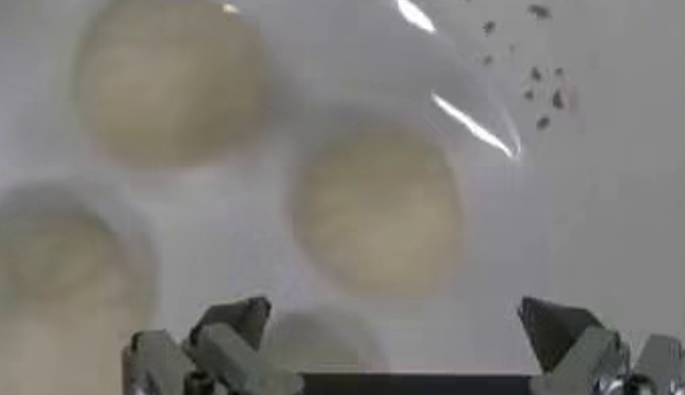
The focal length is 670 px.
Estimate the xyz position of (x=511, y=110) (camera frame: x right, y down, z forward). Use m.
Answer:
(0.098, -0.050, 0.380)

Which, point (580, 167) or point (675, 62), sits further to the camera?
point (675, 62)

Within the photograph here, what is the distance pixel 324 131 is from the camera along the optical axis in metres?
0.329

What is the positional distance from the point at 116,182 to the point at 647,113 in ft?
1.063

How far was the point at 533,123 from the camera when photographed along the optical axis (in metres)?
0.385

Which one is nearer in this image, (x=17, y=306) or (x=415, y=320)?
(x=17, y=306)

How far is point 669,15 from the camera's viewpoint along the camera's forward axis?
43.9cm

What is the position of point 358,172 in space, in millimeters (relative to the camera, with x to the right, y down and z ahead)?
(9, -13, 333)

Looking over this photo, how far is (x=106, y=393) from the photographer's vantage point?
0.919 feet

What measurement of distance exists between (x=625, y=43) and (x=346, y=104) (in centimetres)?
20.8

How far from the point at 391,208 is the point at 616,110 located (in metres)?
0.176

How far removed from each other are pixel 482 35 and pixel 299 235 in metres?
0.163

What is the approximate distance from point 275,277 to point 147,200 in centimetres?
6.7

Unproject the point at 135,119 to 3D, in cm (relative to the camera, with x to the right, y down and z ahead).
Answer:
(-9.1, -3.5, 29.6)

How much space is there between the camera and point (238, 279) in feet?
1.005

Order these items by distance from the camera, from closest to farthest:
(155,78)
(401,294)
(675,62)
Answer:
(155,78), (401,294), (675,62)

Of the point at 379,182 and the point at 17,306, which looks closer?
the point at 17,306

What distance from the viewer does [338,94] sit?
333 millimetres

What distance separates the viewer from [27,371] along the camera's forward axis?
0.887ft

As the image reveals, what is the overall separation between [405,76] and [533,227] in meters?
0.107

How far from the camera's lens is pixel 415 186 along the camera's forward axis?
34.3cm

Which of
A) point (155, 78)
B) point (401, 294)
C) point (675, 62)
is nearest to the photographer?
point (155, 78)

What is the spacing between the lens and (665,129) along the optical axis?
42.2 cm
